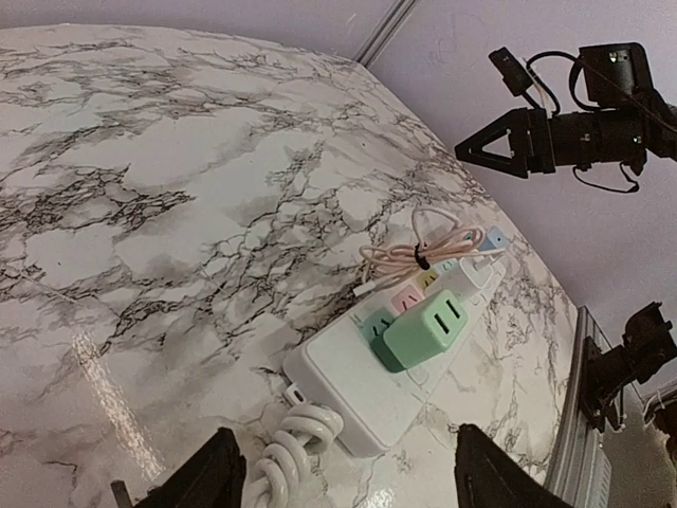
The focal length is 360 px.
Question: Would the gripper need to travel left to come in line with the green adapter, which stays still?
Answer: No.

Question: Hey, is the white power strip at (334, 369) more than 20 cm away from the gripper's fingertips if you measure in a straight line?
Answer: No.

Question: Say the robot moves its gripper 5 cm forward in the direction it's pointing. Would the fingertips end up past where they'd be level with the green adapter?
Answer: No.

